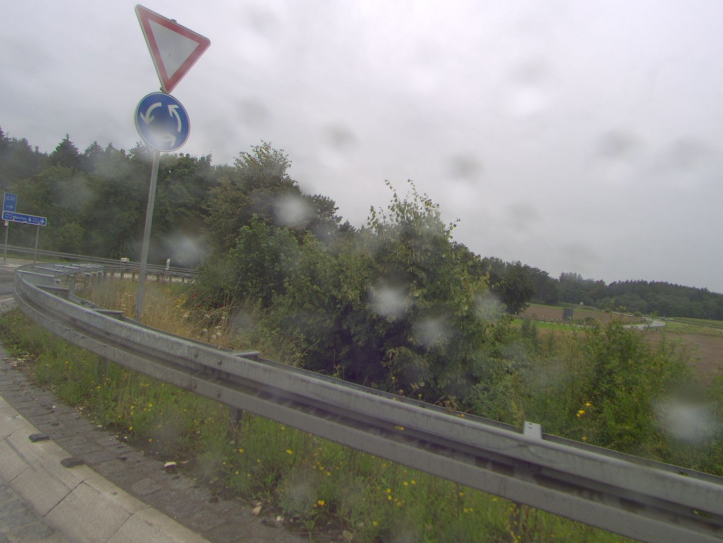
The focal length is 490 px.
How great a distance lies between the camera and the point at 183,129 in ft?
18.3

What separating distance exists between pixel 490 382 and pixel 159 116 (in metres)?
6.46

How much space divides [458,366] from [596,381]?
2.35 m

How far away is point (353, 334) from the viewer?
871 centimetres

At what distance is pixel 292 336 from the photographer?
29.5 feet

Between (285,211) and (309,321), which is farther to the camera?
(285,211)

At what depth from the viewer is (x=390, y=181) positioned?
26.3 ft

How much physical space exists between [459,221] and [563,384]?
11.9 ft

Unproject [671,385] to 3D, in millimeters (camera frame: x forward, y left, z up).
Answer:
(4829, -3131, -1103)

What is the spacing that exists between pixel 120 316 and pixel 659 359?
6.89m

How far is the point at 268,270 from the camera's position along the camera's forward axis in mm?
12471

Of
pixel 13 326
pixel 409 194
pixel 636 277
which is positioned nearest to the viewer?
pixel 636 277

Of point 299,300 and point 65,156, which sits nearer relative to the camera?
point 299,300

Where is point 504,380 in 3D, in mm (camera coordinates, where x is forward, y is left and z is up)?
(8815, -2598, -1919)

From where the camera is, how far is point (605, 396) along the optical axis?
5249 mm

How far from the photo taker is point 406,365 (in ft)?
23.8

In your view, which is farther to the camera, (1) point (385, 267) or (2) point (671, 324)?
(1) point (385, 267)

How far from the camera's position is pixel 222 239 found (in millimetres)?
19375

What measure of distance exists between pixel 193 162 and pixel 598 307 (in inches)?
192

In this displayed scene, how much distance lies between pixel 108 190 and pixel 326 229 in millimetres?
25915

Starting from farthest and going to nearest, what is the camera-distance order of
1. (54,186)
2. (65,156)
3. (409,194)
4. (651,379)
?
(54,186) → (65,156) → (409,194) → (651,379)

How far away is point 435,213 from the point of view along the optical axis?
8.51m

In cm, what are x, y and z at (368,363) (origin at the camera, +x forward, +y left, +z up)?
(916, -14, -167)
